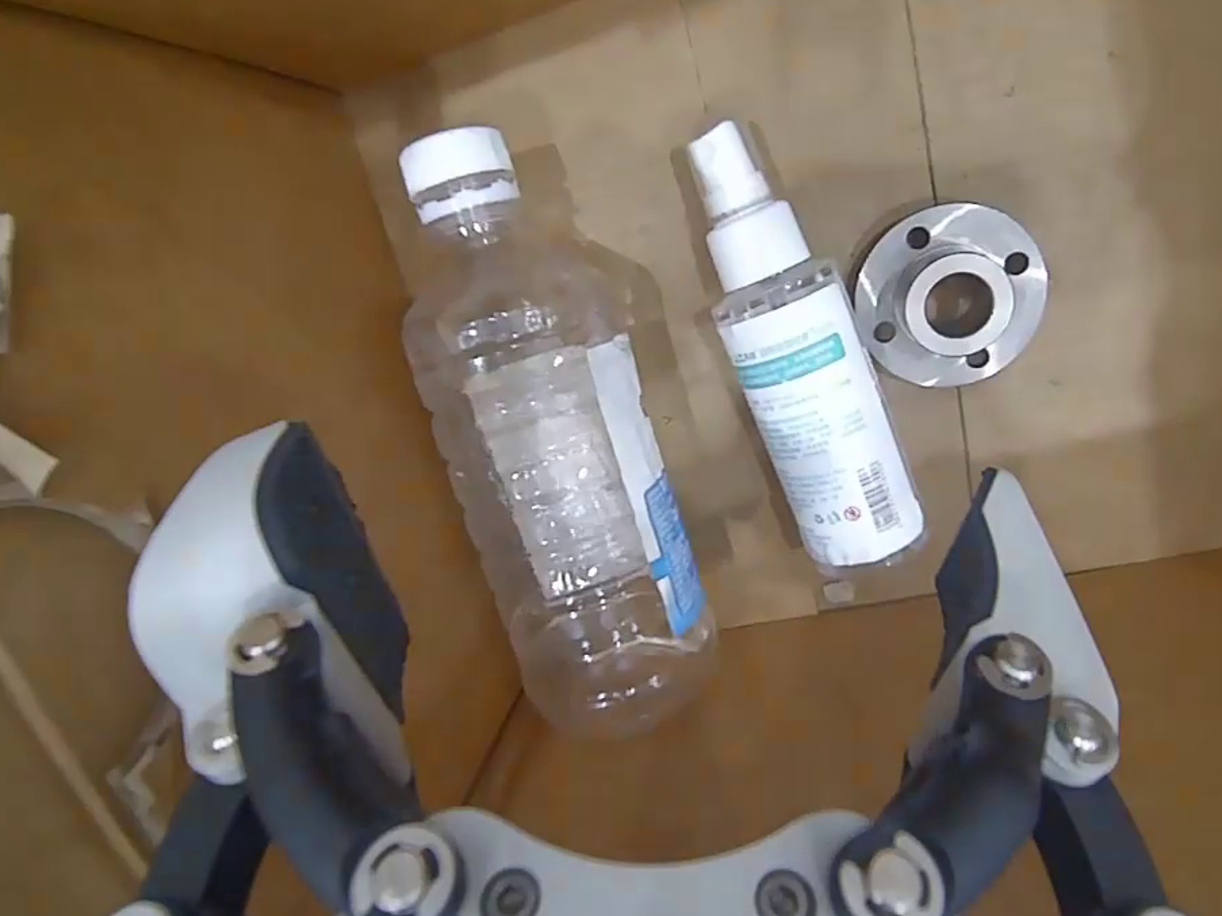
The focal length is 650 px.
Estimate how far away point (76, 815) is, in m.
0.10
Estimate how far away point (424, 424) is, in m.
0.22
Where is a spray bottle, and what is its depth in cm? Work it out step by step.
Location: (809, 384)
Edges: (708, 130), (882, 563)
Size in the image = √((882 - 708)² + (563 - 130)²) = 467 px
True size ≈ 13.5 cm
Distance = focal length · true size / size in the image = 650 · 13.5 / 467 = 18.8 cm
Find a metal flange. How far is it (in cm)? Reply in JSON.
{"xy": [946, 291], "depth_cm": 19.8}
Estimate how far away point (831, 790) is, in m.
0.17
